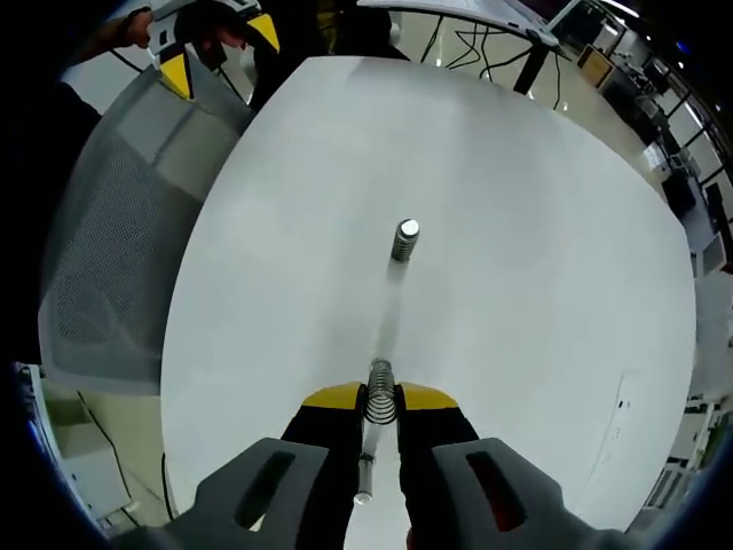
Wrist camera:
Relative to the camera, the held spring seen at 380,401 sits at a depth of 0.107 m.
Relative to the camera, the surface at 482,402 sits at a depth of 0.179 m.
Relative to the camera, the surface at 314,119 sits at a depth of 0.245 m.
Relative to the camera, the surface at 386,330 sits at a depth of 0.193 m.
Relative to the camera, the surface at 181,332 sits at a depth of 0.187 m.
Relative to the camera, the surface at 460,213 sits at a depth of 0.217 m.
